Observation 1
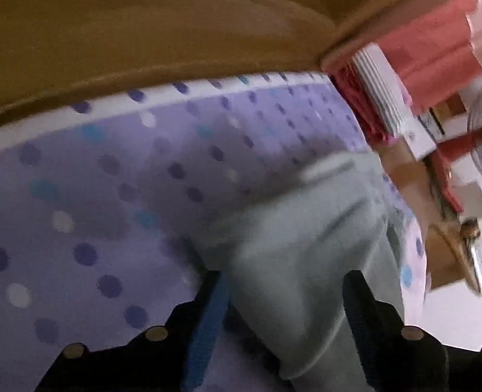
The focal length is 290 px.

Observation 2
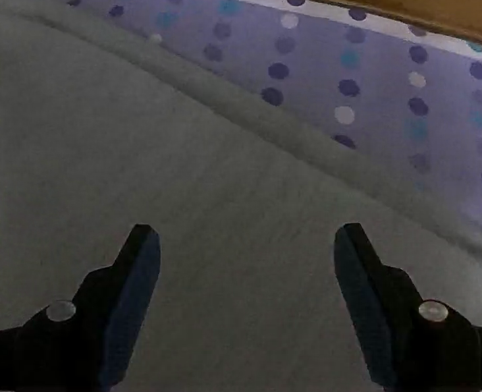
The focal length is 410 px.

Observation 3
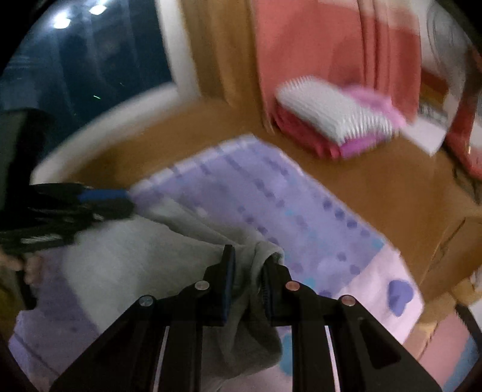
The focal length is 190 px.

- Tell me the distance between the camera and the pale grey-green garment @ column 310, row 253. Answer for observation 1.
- 19.5 cm
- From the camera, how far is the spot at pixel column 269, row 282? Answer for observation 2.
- 18.3 cm
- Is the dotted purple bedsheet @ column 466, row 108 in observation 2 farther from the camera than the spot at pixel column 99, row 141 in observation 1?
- yes
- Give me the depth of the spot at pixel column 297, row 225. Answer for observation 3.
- 19.3 cm
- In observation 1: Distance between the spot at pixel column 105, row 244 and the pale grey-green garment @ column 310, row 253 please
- 13.2 cm
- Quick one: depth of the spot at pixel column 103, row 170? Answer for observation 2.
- 20.9 cm
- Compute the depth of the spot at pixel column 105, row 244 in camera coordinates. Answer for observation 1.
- 14.2 cm
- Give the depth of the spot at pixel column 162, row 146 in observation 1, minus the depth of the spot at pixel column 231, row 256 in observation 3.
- 8.1 cm
